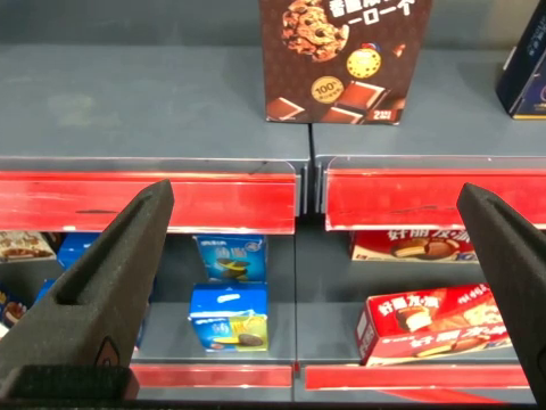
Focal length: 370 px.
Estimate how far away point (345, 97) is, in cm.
22.2
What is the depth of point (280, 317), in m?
0.553
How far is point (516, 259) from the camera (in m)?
0.093
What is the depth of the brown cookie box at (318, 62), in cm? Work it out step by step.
Physical size ≈ 8.4 cm
Opposite edges: (263, 62), (415, 62)
Apparent size = 415 - 263 = 152 px
Distance = focal length · physical size / apparent size = 370 · 8.4 / 152 = 20.4 cm
